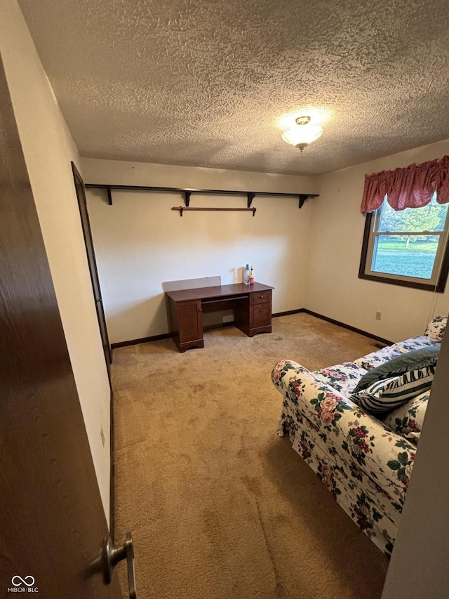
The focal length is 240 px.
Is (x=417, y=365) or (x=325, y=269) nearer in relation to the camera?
(x=417, y=365)

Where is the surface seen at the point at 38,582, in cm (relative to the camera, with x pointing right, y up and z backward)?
(-24, -36, -31)

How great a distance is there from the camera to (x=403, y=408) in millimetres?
1137

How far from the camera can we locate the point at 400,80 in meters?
1.41

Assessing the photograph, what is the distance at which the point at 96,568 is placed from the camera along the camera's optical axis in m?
0.54

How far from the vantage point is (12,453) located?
0.30 meters

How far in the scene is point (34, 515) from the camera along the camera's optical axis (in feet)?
1.06

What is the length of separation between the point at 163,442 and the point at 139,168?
2.99 meters

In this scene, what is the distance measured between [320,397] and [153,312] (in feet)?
8.67

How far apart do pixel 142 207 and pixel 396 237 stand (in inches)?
128

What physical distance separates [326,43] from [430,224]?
243 cm

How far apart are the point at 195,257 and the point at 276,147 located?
1706 millimetres

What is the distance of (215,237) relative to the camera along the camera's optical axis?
3.60 m

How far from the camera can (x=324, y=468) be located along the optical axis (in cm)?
146

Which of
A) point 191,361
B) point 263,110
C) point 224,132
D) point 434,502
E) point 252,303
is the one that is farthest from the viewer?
point 252,303

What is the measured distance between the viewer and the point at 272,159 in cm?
298

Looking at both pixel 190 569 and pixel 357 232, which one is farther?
pixel 357 232

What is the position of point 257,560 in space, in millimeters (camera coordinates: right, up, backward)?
(157, -1250, -1162)

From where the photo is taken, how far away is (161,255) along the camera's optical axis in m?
3.33

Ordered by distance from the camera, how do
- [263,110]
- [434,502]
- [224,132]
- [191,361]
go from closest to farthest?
[434,502] < [263,110] < [224,132] < [191,361]

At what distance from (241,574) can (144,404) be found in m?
1.41

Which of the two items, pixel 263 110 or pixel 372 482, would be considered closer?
pixel 372 482

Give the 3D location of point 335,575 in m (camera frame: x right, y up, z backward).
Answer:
(0.51, -1.26, -1.11)
